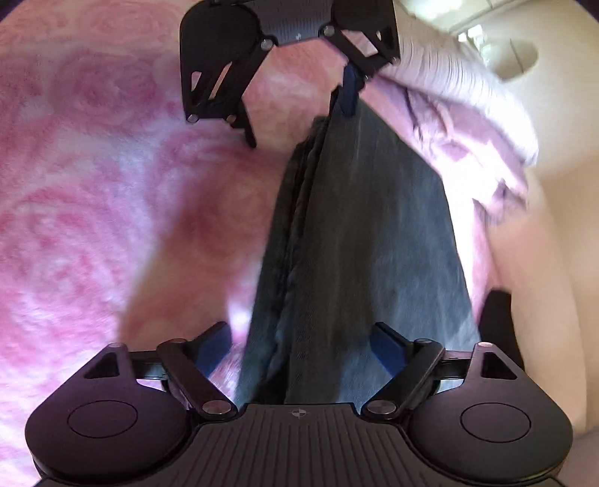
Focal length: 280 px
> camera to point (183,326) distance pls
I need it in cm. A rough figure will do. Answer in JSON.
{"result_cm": 13}
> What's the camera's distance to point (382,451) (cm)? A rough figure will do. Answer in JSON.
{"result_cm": 4}
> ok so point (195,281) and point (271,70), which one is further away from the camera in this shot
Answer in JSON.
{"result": "point (271,70)"}
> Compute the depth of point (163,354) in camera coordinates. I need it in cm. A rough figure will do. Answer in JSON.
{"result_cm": 8}
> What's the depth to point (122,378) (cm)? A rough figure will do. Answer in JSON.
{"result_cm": 6}
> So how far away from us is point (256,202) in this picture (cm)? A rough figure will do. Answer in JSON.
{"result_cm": 19}
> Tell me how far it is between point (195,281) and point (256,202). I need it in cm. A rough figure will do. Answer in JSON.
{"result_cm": 7}
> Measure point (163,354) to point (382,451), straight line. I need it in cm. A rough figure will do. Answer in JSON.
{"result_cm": 7}
